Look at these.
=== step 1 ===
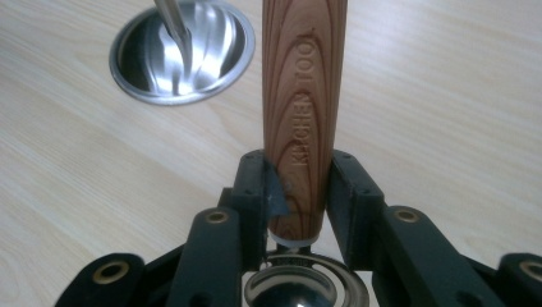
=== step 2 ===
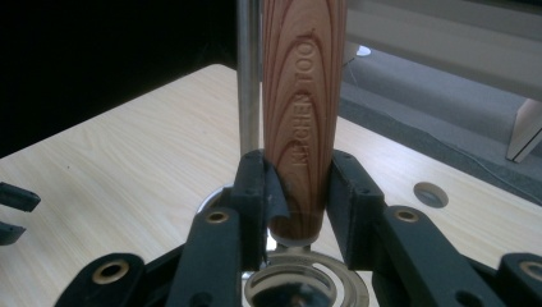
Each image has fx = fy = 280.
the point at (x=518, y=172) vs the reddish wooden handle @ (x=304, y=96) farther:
the point at (x=518, y=172)
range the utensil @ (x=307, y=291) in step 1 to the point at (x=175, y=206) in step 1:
15.7cm
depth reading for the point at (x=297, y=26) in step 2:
7.7cm
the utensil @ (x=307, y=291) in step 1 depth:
8.5cm
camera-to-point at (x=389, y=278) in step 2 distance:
6.9cm
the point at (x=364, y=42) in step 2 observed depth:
154.9cm
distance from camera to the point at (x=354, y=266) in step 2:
8.1cm
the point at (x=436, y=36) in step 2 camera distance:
132.3cm
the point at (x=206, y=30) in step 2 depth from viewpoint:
147.8cm
